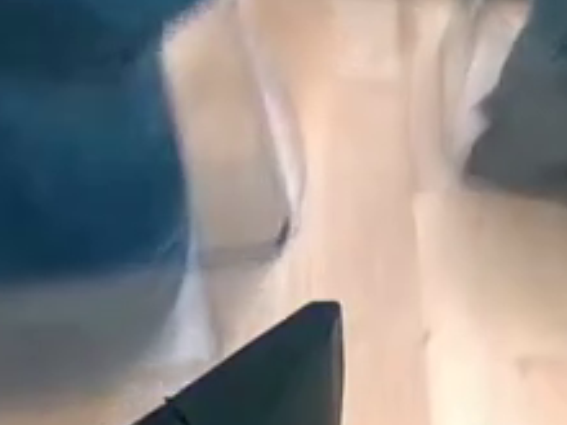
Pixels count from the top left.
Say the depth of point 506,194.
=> In camera coordinates, point 506,194 has a depth of 47.2 cm.
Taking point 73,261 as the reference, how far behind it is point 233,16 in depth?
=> Point 233,16 is more remote from the camera than point 73,261 by 23.8 cm.
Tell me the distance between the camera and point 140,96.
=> The distance from the camera to point 140,96 is 29.3 cm.
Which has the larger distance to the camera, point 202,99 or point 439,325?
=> Of point 202,99 and point 439,325, the one farther from the camera is point 202,99.
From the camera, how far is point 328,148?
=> From the look of it, point 328,148 is 47.6 cm from the camera.
